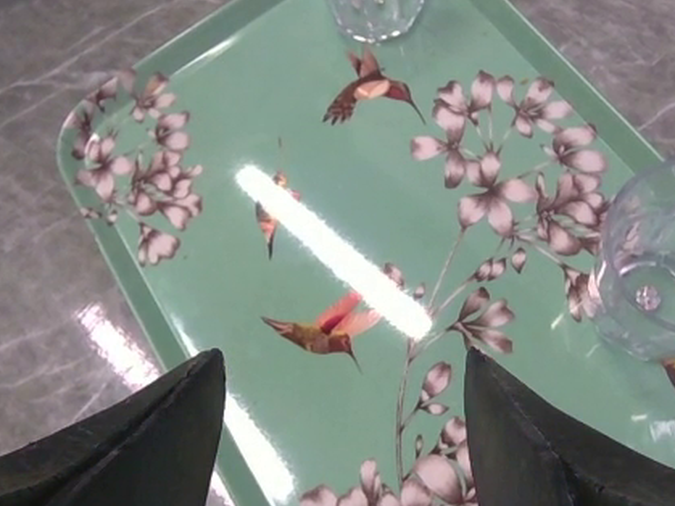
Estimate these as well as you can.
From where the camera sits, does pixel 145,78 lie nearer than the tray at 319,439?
no
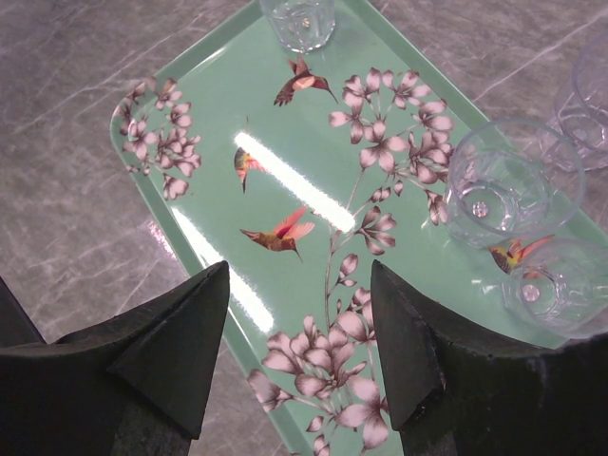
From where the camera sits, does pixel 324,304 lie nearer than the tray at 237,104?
yes
